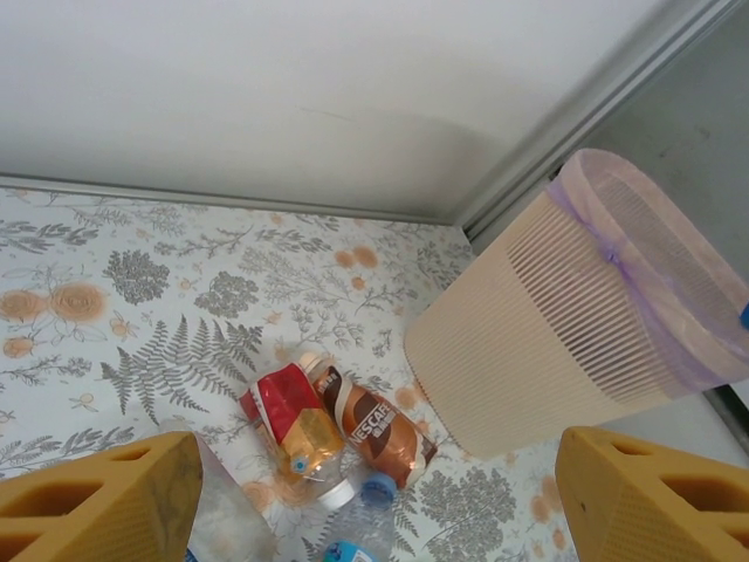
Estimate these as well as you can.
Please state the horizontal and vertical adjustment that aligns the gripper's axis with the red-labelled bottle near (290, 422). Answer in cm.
left by 7.1, down by 20.4

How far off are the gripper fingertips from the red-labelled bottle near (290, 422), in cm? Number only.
31.7

